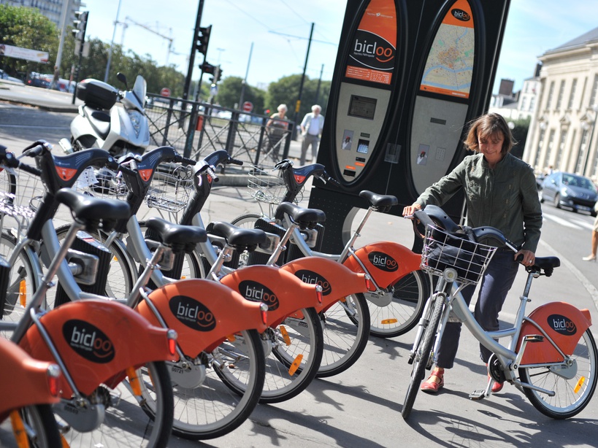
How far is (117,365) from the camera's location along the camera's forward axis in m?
2.60

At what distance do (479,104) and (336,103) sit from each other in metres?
1.36

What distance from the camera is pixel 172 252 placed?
3163mm

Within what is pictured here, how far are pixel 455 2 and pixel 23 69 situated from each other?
2904 cm

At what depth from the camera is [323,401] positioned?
4092mm

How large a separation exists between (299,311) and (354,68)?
3735 mm

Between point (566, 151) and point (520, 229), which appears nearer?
point (520, 229)

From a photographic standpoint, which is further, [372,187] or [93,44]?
[93,44]

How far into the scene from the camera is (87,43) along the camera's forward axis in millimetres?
29651

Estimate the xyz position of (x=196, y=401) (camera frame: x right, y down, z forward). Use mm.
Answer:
(-501, 866, 3502)

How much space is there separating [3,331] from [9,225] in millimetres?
1850

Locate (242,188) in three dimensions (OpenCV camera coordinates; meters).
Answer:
(-1.13, -0.70, 14.27)

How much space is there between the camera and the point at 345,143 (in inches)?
279

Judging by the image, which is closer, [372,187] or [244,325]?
[244,325]

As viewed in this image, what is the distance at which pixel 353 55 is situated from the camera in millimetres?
6920

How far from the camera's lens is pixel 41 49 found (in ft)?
115

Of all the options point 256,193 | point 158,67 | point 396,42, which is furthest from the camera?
point 158,67

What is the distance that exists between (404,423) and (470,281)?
877mm

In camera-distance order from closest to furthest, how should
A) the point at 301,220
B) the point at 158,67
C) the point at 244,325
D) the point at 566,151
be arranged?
the point at 244,325, the point at 301,220, the point at 566,151, the point at 158,67

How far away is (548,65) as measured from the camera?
209ft

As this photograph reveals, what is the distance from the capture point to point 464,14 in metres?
6.67

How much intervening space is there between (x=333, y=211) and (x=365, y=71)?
4.58 feet

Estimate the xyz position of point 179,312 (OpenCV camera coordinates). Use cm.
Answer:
(-52, 39, 315)
